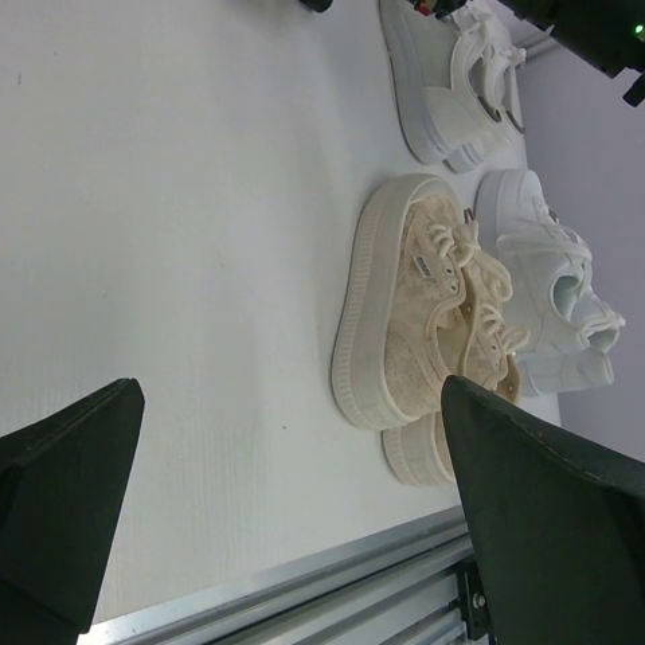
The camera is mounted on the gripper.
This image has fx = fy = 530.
Question: gripper to the sneaker @ (391, 370): go left or go right? Reply in plain English.
Answer: Right for the sneaker @ (391, 370).

Question: How much approach distance remains between the fingertips and the sneaker @ (391, 370)? Reply in plain English.
Answer: About 137 millimeters, forward only.

